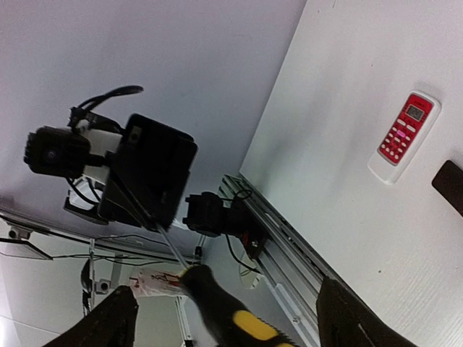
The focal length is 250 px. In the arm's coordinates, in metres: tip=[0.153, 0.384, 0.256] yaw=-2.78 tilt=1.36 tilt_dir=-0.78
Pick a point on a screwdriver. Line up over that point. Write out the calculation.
Screwdriver: at (230, 323)
Where the gripper would land: (224, 300)
Gap right in the picture ≈ 0.011 m
Gap up in the picture ≈ -0.010 m
Picture right, in the arm's axes = (cos(yaw), sin(yaw)) = (cos(-2.78), sin(-2.78)) = (-0.935, -0.354)
Picture up, in the arm's axes = (-sin(yaw), cos(yaw)) = (0.354, -0.935)
Move = gap right × picture right + gap up × picture up = 0.011 × (-0.935, -0.354) + (-0.010) × (0.354, -0.935) = (-0.014, 0.005) m
Goal = tip + move = (0.153, 0.384) + (-0.014, 0.005) = (0.139, 0.389) m
Length of the move = √((-0.014)² + 0.005²) = 0.015 m
Lined up to begin with (within 0.02 m)? 0.015 < 0.02, so yes
